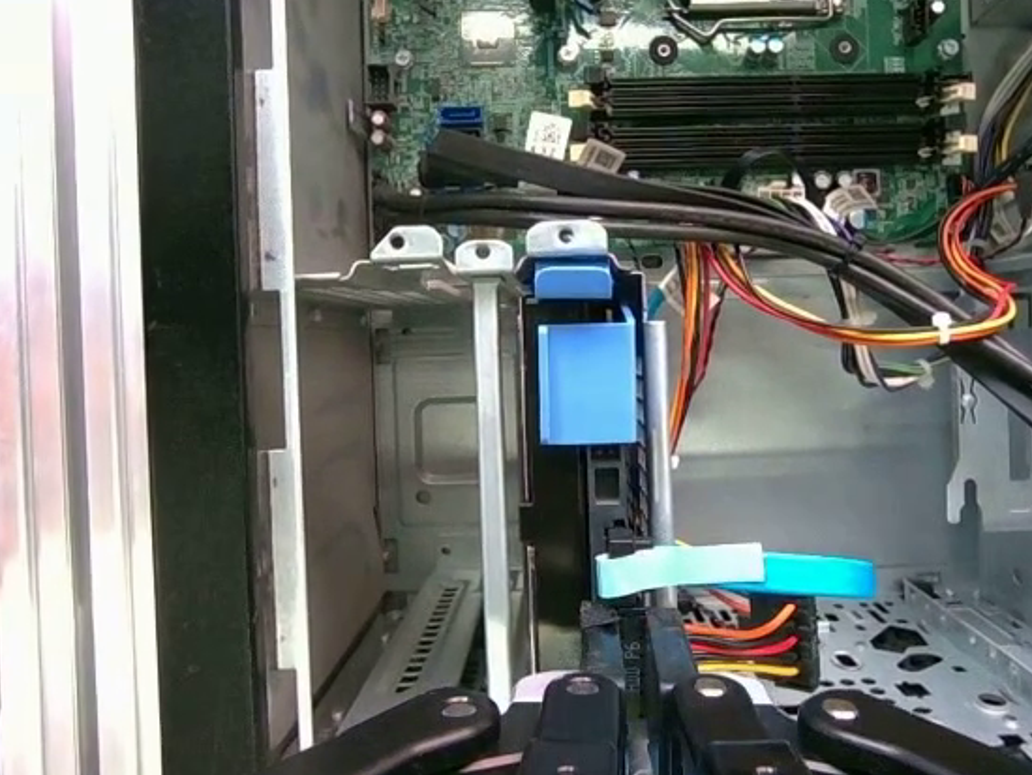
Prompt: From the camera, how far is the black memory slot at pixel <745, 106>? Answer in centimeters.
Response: Roughly 29.9 cm.

